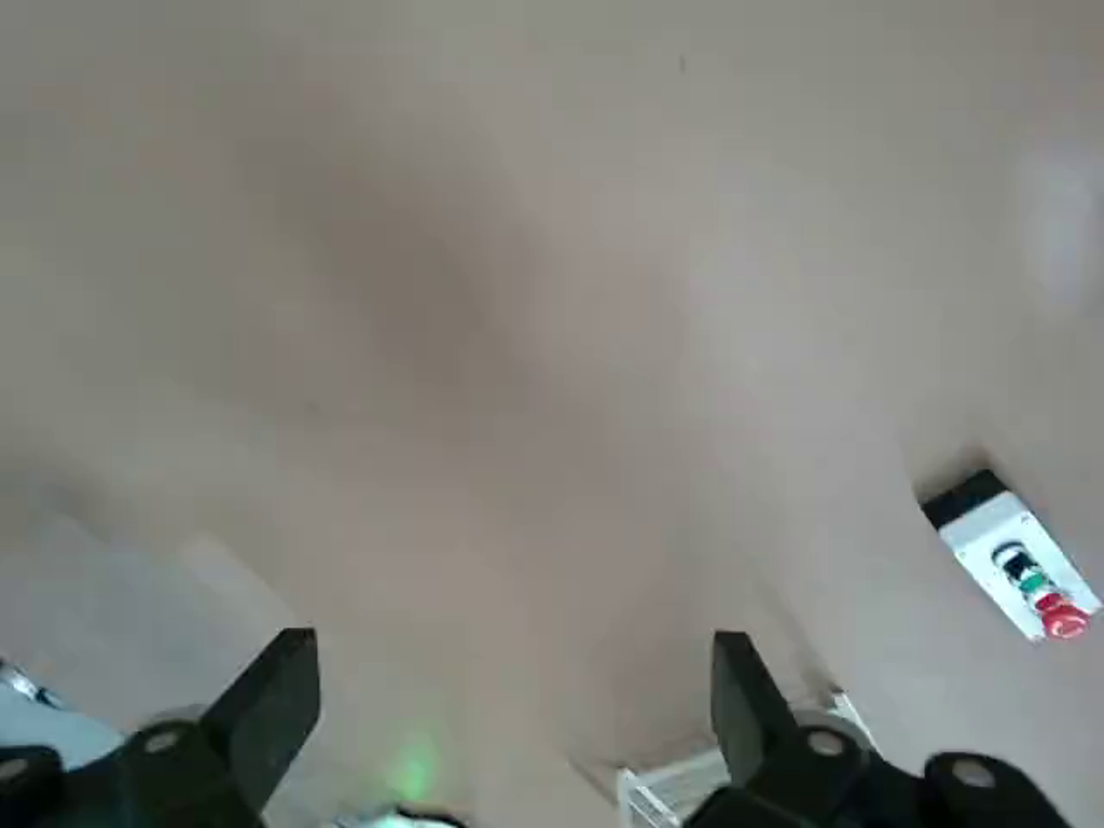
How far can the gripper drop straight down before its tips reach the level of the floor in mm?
392 mm
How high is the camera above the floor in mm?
500 mm
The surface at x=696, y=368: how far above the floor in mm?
0 mm
